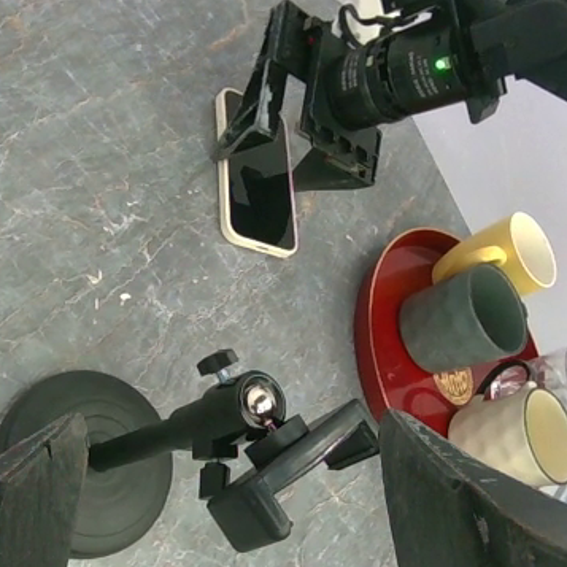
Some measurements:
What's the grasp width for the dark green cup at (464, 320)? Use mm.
Just about 80 millimeters.

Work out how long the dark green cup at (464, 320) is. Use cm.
Roughly 11.4 centimeters.

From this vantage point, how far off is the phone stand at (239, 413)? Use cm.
Looks like 24.6 centimeters.

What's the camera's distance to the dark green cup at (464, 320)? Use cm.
It's 54.5 centimeters away.

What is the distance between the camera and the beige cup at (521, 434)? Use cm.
Looks like 53.8 centimeters.

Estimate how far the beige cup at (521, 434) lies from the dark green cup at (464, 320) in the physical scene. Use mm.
Just about 111 millimeters.

